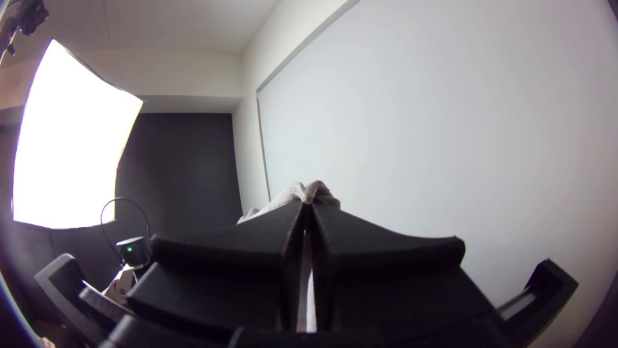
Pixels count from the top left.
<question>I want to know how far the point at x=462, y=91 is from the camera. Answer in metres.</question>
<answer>0.402 metres</answer>
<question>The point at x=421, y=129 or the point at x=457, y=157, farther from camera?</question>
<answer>the point at x=421, y=129</answer>
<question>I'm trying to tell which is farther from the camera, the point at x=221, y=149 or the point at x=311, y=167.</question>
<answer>the point at x=221, y=149</answer>
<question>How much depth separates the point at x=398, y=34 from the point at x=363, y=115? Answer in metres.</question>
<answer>0.137 metres</answer>
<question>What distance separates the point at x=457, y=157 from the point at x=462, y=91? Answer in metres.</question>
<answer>0.152 metres</answer>
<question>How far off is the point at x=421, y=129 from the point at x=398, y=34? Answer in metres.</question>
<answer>0.273 metres</answer>
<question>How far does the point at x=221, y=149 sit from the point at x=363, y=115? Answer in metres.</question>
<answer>1.383 metres</answer>
